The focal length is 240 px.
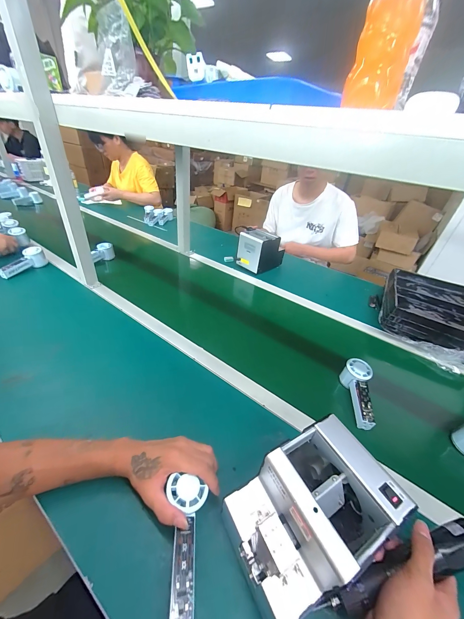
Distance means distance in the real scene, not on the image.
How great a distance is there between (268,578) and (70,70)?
1.208 meters

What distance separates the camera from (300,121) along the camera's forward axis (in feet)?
0.930

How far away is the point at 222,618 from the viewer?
28.3 centimetres

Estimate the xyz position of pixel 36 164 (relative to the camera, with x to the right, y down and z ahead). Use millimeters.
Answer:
(-1563, -1158, 1890)

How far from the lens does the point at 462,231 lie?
5.880ft

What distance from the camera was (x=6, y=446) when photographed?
0.349 m

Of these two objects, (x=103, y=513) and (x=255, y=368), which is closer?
(x=103, y=513)

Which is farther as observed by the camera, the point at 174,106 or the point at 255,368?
the point at 255,368

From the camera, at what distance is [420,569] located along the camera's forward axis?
0.263m

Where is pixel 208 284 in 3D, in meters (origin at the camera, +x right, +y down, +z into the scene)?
(-0.120, -0.127, 1.185)

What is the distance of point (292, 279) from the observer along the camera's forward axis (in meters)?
1.115

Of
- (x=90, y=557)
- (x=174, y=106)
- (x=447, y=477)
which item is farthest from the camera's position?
(x=447, y=477)

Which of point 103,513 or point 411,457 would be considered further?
point 411,457

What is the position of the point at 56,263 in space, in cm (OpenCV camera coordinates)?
(-65.7, -17.2, 88.4)

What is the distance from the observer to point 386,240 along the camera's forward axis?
7.020 feet

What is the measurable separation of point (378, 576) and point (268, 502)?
0.489 feet

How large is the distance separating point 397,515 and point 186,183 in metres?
1.072

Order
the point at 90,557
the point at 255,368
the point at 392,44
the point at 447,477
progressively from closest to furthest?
the point at 392,44
the point at 90,557
the point at 447,477
the point at 255,368

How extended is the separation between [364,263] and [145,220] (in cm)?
199.9

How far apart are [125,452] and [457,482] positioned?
0.635 meters

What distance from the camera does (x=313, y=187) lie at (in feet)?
3.546

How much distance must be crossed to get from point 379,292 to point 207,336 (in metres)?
0.700

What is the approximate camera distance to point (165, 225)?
1.437 meters
